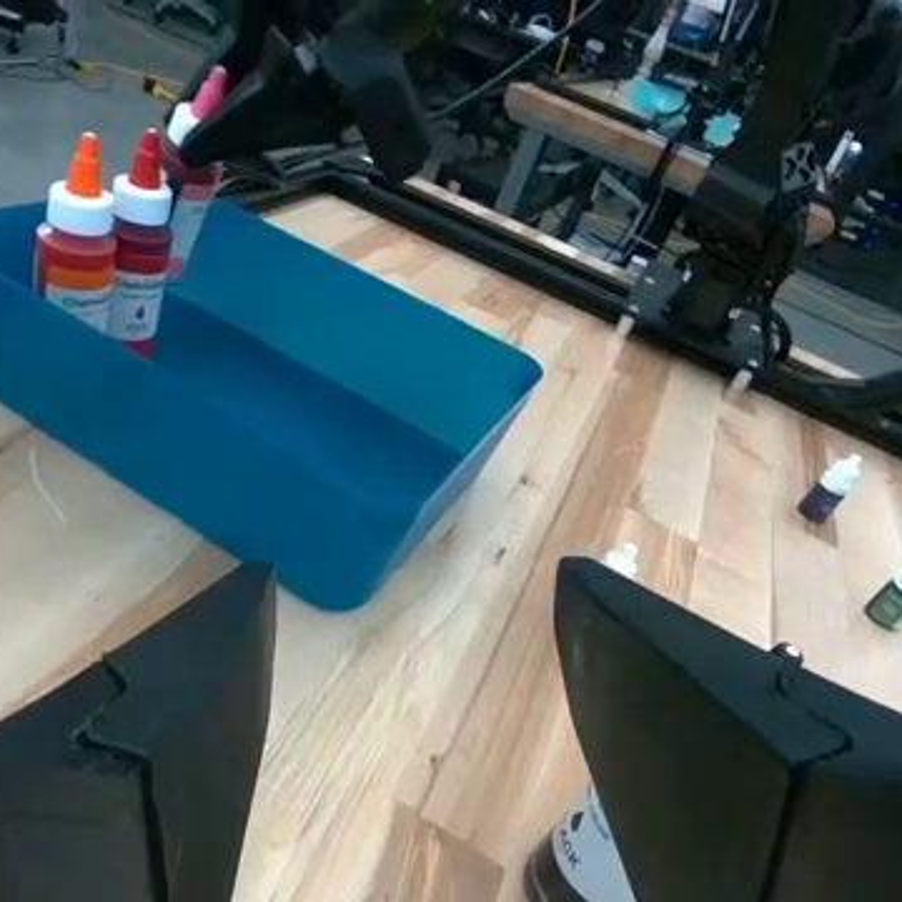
* **distance, fingertips to the bottle near (196, 204):** 13.5 inches
